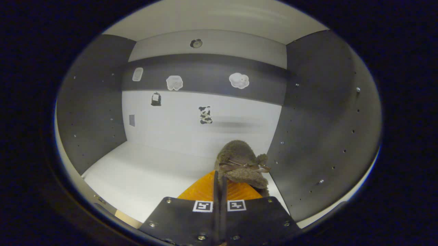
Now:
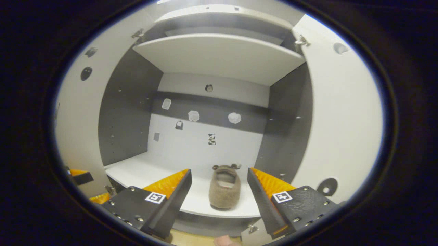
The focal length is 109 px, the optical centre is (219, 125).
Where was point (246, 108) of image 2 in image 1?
[255, 67]
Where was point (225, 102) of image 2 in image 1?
[221, 59]
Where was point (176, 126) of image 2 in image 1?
[152, 101]
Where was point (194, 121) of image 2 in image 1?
[176, 90]
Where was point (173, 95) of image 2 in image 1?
[146, 61]
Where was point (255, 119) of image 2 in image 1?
[270, 84]
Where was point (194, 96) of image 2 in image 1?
[175, 55]
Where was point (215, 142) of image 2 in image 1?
[211, 120]
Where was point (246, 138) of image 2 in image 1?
[258, 111]
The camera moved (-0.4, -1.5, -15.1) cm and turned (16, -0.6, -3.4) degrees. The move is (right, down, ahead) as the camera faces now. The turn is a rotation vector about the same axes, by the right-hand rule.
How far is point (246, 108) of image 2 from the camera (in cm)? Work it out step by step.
In image 1: (255, 67)
Lens distortion: too large to triangulate
Estimated depth ≈ 41.2 cm
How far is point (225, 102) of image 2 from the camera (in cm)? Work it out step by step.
In image 1: (221, 59)
Lens distortion: too large to triangulate
Estimated depth ≈ 41.3 cm
